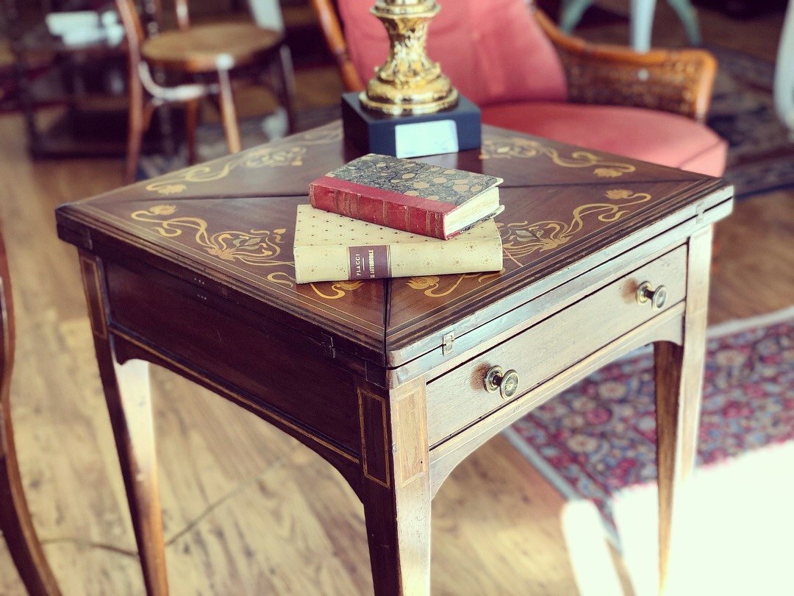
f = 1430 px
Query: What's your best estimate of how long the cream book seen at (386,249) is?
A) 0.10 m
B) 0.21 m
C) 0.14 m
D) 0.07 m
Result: B
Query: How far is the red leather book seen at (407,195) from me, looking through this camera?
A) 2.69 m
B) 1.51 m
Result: B
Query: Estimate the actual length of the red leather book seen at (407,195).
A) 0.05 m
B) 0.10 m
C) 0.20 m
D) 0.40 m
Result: C
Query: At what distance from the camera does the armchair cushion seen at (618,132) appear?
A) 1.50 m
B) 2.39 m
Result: B
